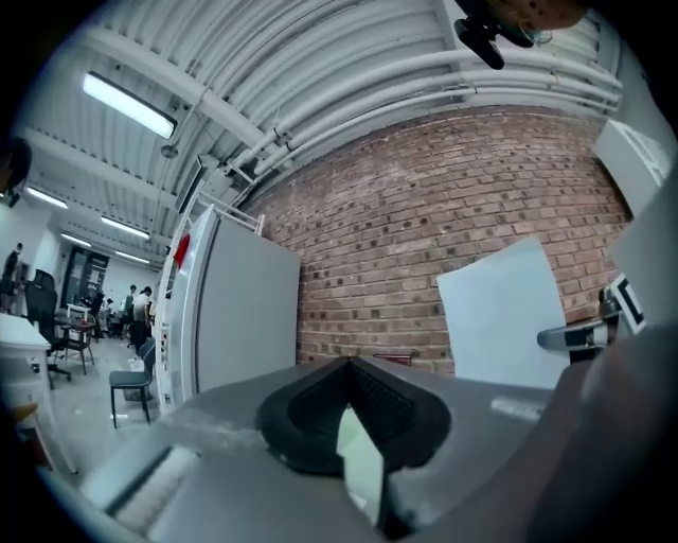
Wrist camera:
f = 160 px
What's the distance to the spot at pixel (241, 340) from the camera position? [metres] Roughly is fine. 0.54 metres.
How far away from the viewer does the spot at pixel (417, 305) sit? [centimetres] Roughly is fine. 62 centimetres.
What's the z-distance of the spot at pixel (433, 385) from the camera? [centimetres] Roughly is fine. 6 centimetres.
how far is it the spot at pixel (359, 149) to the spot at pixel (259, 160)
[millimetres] 1081 millimetres.
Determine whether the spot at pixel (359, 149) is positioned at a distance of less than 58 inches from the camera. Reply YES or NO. YES.
